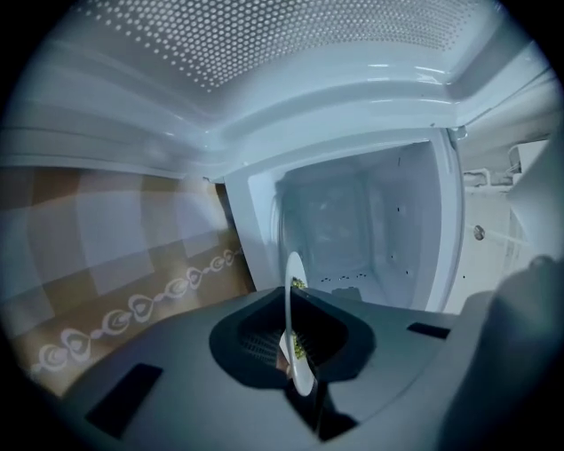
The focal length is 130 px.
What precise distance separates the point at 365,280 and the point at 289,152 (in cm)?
36.0

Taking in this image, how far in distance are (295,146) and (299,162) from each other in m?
0.018

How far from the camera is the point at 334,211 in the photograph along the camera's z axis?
1.111 feet

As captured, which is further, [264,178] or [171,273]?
[264,178]

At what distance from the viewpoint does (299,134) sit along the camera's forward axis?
78 mm

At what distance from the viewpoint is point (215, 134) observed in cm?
6.4

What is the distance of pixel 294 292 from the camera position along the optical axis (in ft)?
0.312

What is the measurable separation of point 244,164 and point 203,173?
0.035 m

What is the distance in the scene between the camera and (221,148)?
0.077 meters

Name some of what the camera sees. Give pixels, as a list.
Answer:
- plate [303, 378]

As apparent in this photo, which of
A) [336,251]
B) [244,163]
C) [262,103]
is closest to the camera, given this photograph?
[262,103]

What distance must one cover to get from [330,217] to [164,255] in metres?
0.345

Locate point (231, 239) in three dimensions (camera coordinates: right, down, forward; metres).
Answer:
(-0.058, 0.016, 0.148)

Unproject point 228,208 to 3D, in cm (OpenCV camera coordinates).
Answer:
(-6.2, -2.0, 14.9)

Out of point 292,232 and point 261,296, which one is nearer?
point 261,296

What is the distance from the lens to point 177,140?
5.5cm

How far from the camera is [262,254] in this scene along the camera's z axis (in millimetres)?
133

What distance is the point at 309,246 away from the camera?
372 mm
